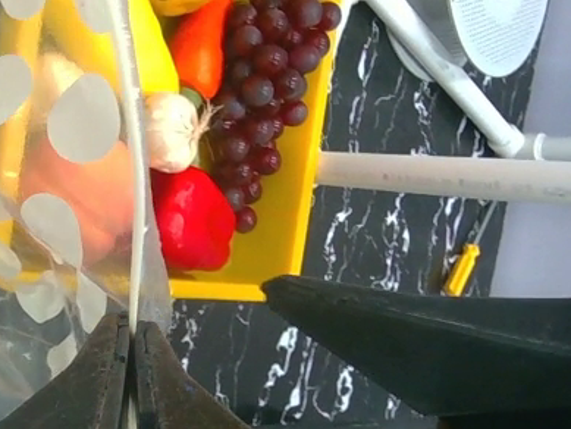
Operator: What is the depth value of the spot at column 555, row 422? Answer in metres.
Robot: about 0.190 metres
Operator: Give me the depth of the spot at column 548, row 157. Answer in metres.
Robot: about 0.804 metres
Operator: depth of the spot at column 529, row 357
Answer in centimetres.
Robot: about 17.2 centimetres
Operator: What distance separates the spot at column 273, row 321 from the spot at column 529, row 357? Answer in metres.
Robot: about 0.408 metres
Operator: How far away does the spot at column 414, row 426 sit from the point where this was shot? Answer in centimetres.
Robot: about 77.9 centimetres
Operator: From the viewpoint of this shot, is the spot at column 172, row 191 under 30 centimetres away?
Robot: no
